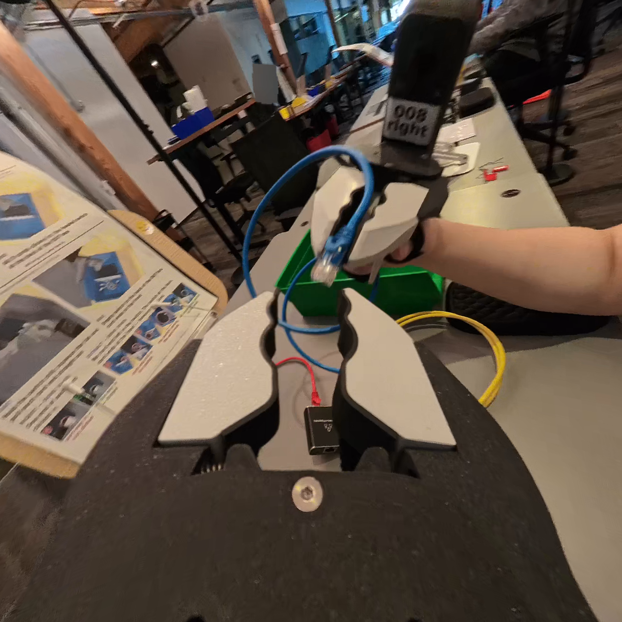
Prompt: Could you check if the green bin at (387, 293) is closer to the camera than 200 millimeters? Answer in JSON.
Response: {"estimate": false}

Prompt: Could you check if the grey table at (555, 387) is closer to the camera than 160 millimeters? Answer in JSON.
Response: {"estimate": false}

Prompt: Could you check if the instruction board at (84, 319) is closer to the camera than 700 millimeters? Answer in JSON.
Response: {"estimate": true}

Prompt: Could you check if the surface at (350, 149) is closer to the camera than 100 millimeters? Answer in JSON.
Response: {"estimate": false}

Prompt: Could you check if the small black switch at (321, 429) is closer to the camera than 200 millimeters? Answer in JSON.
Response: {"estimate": false}

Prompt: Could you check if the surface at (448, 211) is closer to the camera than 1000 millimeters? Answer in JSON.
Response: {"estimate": true}

